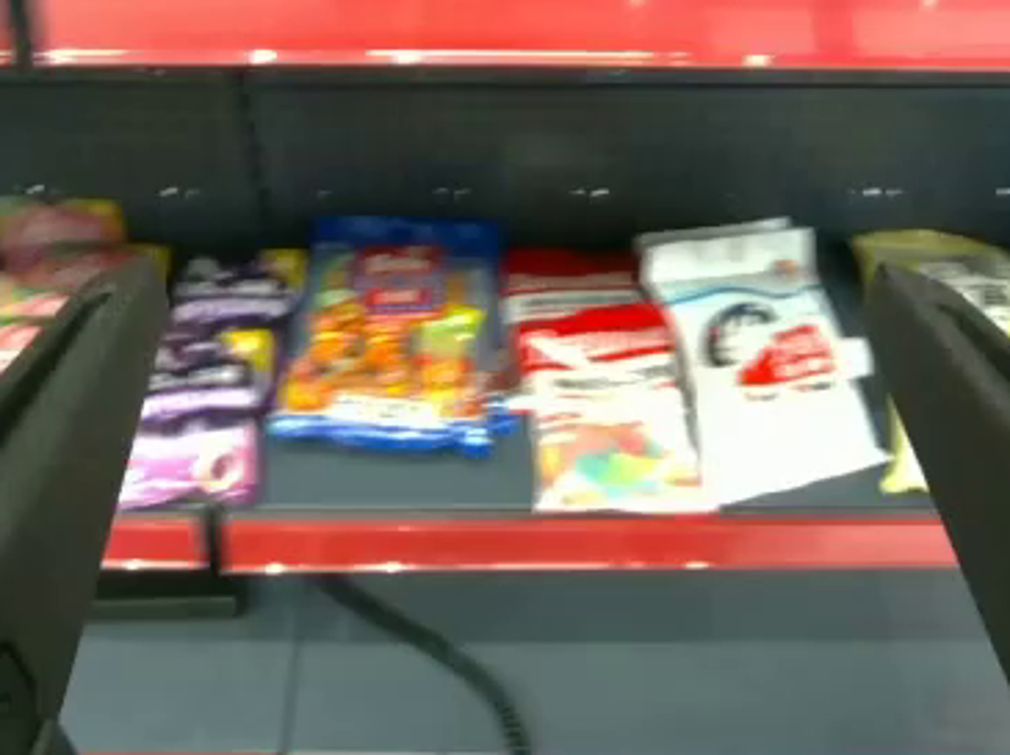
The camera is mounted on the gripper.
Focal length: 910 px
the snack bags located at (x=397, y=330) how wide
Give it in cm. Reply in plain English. The width across the snack bags located at (x=397, y=330) works out to 15.8 cm.
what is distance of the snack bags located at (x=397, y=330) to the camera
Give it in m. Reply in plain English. Relative to the camera, the snack bags located at (x=397, y=330) sits at a depth of 0.703 m.
